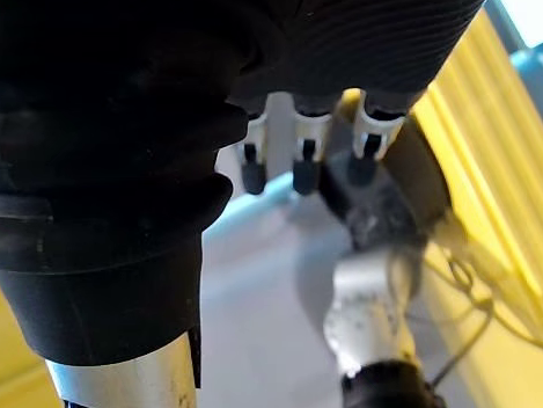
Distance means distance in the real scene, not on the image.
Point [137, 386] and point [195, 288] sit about 2.8 centimetres from each other.
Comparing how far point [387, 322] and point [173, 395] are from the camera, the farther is point [387, 322].
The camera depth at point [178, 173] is 6.7 centimetres.
